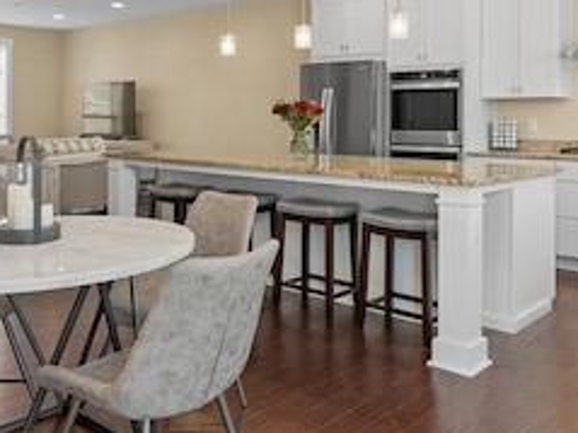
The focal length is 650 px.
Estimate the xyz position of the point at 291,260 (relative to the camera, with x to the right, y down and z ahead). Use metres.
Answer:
(0.02, 0.27, 4.50)

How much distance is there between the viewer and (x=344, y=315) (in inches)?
157

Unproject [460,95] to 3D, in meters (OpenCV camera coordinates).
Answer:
(1.44, -1.03, 5.39)

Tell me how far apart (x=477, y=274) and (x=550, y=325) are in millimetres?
918

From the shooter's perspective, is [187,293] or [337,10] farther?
[337,10]

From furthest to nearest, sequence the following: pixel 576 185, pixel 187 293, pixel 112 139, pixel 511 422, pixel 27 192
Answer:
pixel 112 139
pixel 576 185
pixel 511 422
pixel 27 192
pixel 187 293

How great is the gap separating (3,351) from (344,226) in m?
2.02

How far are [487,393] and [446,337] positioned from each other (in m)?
0.34

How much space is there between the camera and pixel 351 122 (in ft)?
19.7

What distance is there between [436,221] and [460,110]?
227cm

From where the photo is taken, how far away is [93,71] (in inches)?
406

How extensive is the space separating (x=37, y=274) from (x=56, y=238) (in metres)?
0.48

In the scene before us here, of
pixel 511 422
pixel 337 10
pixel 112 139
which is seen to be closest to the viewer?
pixel 511 422

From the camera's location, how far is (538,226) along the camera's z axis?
3755 mm

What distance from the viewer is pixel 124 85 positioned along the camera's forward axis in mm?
9219

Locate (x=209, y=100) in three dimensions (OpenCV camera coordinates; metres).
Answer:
(-1.05, -1.57, 8.52)

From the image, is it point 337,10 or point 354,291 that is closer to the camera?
point 354,291

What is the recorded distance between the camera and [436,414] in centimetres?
272

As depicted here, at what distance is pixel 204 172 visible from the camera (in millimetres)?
4523

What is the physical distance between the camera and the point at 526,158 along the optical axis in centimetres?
523

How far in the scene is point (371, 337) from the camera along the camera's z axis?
362 centimetres

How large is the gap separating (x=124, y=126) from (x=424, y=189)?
694 centimetres
